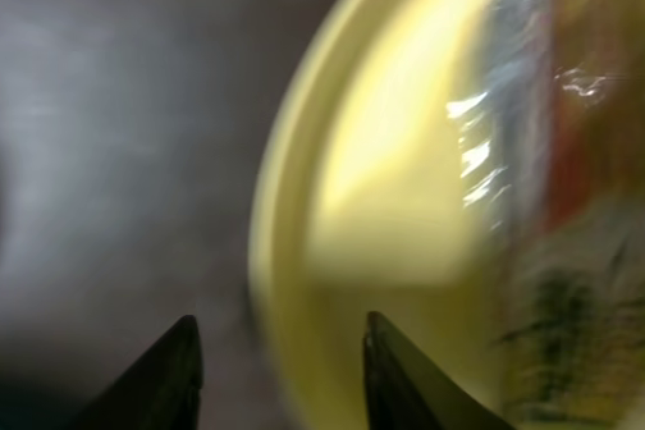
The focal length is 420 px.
What up/down adjustment of the end effector, in its own frame, centers it on the yellow plate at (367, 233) in cm? A rough figure will do. Count down as positive.
-2
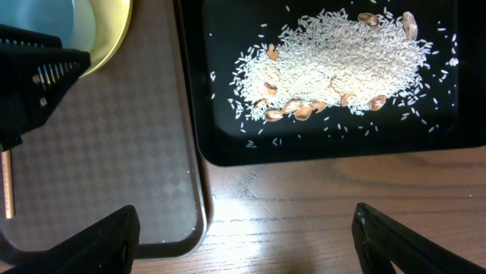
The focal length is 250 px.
What up/down adjustment of the end effector, in its own frame, centers it on the black tray at (230, 19) in cm? A rough figure will do. Positive means down.
-8
